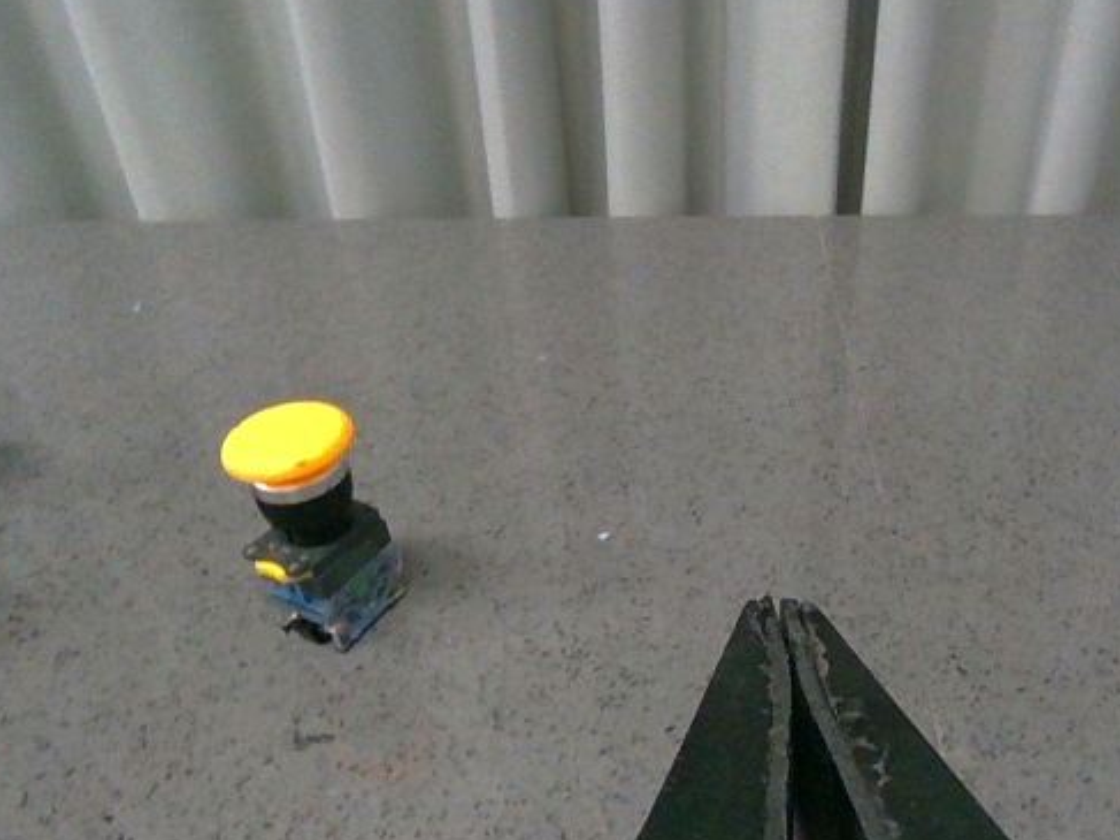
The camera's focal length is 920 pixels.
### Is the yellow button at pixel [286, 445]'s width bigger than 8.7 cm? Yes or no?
No.

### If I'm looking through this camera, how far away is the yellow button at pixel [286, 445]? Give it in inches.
11.0

